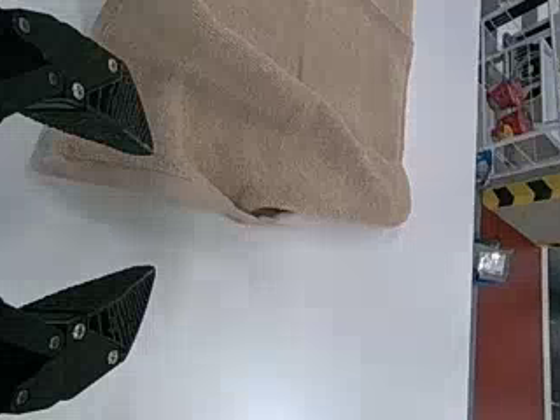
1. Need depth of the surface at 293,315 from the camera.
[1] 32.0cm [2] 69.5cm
1
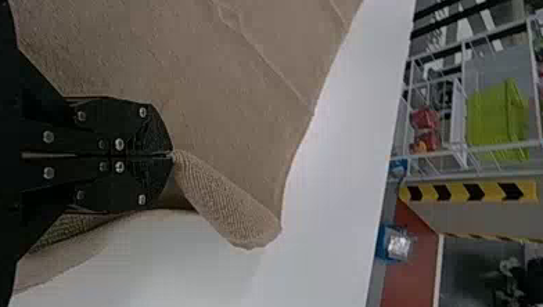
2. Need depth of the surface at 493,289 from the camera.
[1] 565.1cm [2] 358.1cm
2
